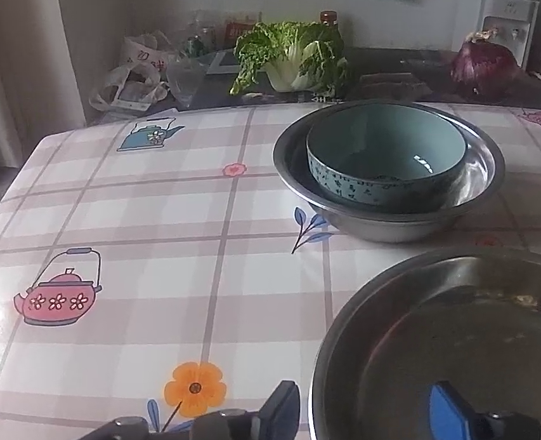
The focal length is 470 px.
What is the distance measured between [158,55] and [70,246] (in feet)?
5.12

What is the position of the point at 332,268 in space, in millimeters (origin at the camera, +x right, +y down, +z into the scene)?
(41, 33, 314)

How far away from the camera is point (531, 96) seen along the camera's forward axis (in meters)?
0.63

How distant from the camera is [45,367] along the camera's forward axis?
272 mm

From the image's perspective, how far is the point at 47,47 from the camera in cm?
145.6

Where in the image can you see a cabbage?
(290, 55)

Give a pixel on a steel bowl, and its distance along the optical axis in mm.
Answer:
(477, 166), 331 mm

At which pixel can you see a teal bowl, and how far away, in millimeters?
(385, 160), 363 millimeters

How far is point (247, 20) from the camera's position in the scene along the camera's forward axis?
1.97 meters

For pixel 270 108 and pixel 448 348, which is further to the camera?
pixel 270 108

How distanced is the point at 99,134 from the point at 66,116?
1.29 metres

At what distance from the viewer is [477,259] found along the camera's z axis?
250mm

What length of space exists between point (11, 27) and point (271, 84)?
128.7 cm

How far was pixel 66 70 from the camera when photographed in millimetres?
1517

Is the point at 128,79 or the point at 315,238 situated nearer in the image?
the point at 315,238

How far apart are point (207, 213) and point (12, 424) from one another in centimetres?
21.4

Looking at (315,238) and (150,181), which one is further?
(150,181)

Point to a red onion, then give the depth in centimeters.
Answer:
[483, 65], 58.0 centimeters

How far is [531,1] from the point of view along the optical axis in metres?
1.55

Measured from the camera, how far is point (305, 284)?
1.001ft

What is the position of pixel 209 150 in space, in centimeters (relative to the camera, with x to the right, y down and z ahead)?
(-6.0, -6.7, 45.2)
